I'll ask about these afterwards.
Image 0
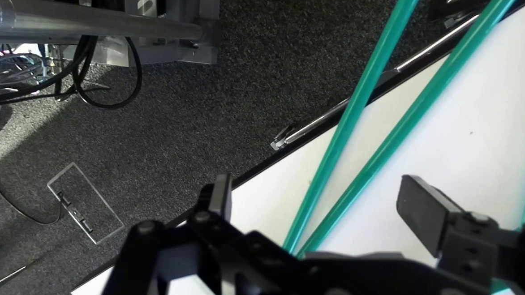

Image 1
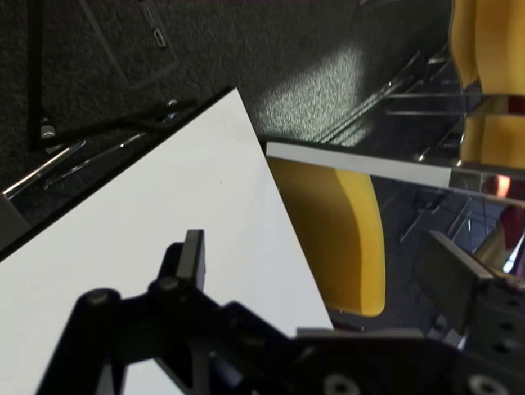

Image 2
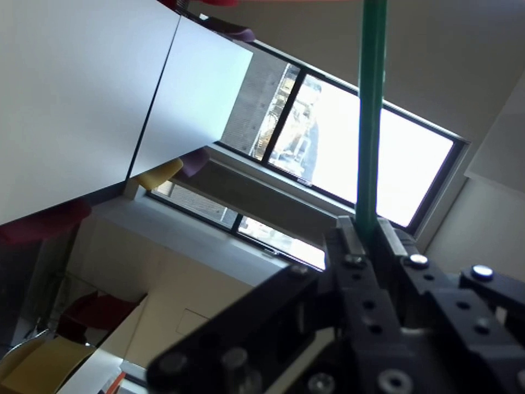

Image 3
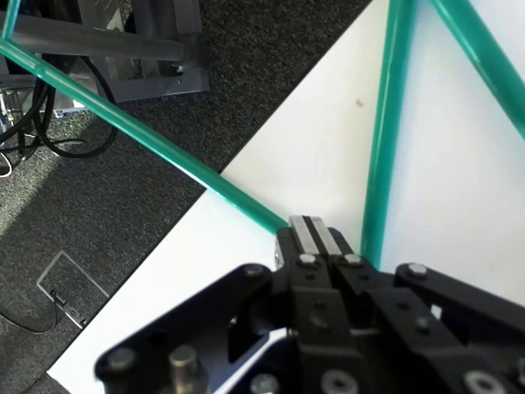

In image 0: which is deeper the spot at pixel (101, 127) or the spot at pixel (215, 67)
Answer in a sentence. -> I'd go with the spot at pixel (101, 127).
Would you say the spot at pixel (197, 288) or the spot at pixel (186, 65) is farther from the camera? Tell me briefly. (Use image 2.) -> The spot at pixel (197, 288).
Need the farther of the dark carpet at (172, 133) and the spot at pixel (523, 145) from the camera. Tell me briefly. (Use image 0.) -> Probably the dark carpet at (172, 133).
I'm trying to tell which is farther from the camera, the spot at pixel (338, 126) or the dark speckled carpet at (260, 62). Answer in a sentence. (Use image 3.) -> The more distant is the dark speckled carpet at (260, 62).
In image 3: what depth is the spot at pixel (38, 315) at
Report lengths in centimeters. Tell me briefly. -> Somewhere near 132.6 centimetres.
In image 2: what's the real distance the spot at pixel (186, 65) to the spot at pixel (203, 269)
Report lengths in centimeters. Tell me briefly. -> Straight line: 179.6 centimetres.
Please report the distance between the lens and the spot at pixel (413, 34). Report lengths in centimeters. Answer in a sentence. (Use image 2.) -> It's roughly 306.5 centimetres from the lens.
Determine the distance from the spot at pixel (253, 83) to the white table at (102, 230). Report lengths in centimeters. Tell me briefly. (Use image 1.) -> Estimated: 120.0 centimetres.
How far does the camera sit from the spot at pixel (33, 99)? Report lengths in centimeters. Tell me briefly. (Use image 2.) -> About 99.2 centimetres.
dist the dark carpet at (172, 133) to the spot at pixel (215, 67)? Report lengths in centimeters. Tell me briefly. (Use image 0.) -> 28.7 centimetres
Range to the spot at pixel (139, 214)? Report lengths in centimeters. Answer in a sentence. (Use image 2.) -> It's roughly 352.7 centimetres from the lens.
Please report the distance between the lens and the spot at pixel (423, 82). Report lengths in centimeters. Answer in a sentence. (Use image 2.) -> The spot at pixel (423, 82) sits about 312.6 centimetres away.
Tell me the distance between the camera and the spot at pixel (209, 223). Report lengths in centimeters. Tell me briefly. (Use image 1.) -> Roughly 57.3 centimetres.
